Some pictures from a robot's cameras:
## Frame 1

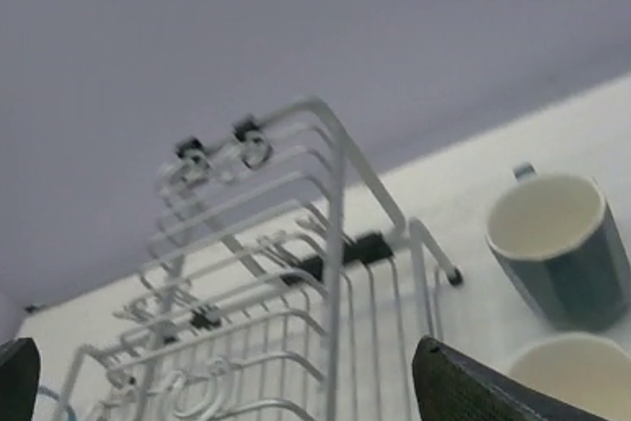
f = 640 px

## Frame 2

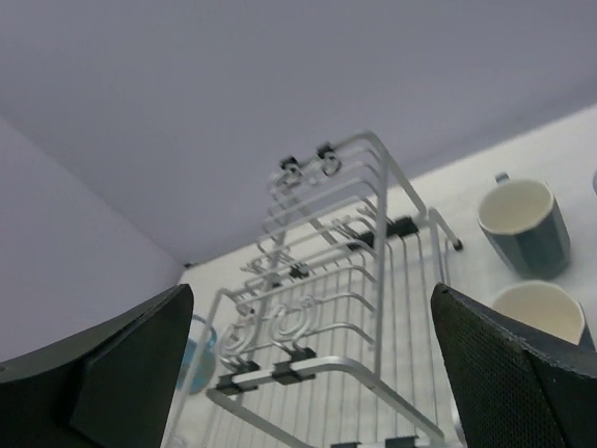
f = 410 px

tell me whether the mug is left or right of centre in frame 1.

right

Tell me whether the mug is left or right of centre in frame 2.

right

